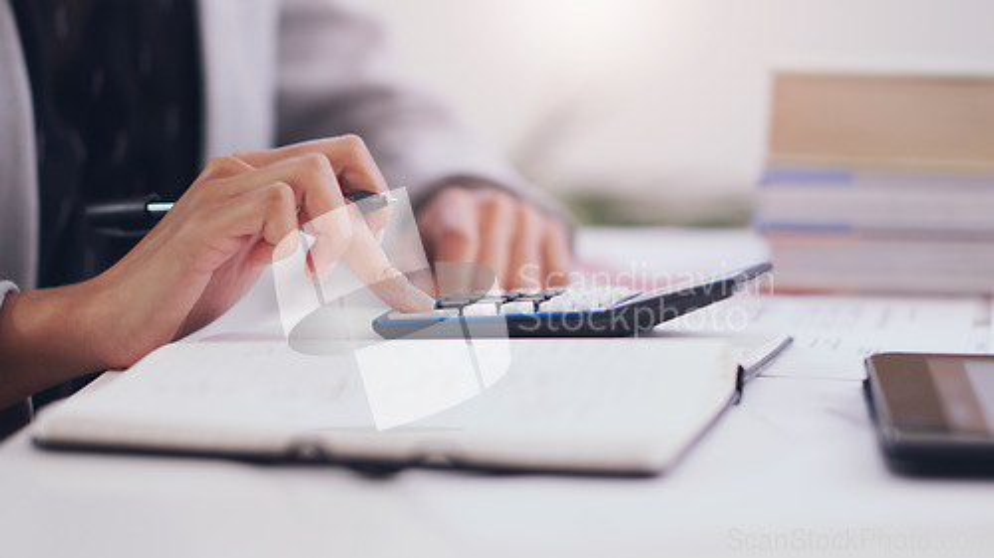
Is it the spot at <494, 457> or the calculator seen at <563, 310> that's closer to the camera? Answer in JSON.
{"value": "spot at <494, 457>"}
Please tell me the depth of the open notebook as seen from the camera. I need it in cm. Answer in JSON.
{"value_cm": 45.6}
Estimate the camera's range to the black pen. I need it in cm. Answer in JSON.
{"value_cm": 60.6}
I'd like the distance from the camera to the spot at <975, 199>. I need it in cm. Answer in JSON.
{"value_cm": 73.2}
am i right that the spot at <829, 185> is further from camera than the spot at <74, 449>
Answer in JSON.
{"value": true}
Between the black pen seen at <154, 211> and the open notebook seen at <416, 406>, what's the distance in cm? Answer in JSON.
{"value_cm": 21.3}
